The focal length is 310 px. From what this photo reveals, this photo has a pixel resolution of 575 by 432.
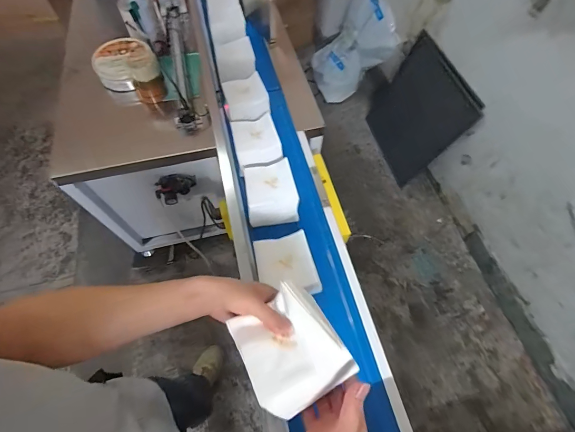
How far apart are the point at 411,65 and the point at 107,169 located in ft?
5.23

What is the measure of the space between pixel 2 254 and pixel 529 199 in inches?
95.68

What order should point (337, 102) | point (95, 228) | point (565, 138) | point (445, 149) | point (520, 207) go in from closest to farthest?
1. point (565, 138)
2. point (520, 207)
3. point (445, 149)
4. point (95, 228)
5. point (337, 102)

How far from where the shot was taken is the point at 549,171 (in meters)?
1.17

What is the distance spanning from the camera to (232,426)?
1.22 metres

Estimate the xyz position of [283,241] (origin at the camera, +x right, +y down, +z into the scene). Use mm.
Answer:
(-10, 52, 672)

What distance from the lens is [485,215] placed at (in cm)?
144.6

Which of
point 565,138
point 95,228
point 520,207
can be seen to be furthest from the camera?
point 95,228

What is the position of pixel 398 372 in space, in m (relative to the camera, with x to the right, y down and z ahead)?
(0.454, 0.639, 1.370)

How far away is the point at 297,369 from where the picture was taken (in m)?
0.39

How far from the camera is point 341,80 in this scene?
201.0 centimetres

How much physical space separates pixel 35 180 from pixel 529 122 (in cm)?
248.2

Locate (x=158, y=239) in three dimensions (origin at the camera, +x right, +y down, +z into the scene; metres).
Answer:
(-0.602, 0.105, 1.428)

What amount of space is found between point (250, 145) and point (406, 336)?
1088mm

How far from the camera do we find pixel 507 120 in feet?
4.14

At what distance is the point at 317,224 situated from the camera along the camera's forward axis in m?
0.80

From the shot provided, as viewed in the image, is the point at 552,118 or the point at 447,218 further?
the point at 447,218

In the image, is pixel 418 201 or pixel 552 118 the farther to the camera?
pixel 418 201

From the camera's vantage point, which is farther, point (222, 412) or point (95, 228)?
point (95, 228)

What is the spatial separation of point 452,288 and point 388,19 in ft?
4.70

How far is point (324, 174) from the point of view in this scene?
925 millimetres

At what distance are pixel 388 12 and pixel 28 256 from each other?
2320 mm

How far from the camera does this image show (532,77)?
1.12 meters
